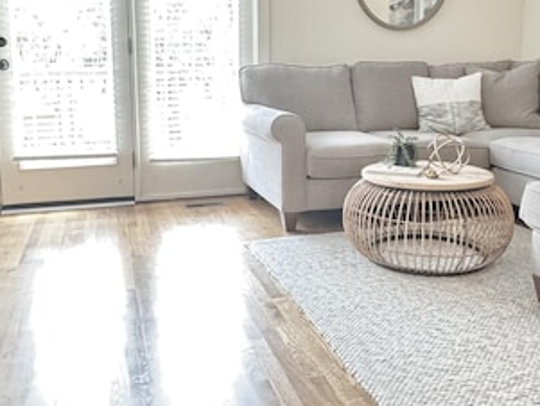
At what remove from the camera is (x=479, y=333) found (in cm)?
211

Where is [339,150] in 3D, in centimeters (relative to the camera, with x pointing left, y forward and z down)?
(-36, 326, -28)

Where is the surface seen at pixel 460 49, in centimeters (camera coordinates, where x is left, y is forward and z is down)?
(-139, 450, -112)

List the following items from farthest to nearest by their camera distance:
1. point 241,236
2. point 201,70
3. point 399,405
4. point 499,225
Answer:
point 201,70
point 241,236
point 499,225
point 399,405

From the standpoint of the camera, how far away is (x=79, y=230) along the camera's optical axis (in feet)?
11.3

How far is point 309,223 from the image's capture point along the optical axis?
3.54 metres

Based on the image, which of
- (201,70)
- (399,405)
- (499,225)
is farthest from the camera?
(201,70)

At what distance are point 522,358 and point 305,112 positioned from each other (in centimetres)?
217

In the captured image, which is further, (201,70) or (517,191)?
(201,70)

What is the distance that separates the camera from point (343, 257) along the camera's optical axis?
113 inches

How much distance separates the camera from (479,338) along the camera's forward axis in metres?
2.07

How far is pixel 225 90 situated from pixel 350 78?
2.65 ft

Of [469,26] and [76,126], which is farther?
[469,26]

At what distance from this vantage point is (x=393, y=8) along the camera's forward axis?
4272mm

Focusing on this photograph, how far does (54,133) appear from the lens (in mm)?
3780

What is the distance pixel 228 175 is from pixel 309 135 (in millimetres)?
812

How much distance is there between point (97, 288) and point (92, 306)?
0.61 feet

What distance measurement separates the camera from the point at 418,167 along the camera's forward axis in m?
2.69

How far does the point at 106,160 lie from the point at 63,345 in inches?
76.1

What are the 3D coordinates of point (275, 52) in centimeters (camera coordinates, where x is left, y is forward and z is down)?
(-4, 406, -98)

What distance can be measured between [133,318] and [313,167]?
1.32m

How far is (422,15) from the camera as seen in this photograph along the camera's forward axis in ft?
14.3

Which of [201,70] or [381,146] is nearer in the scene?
[381,146]
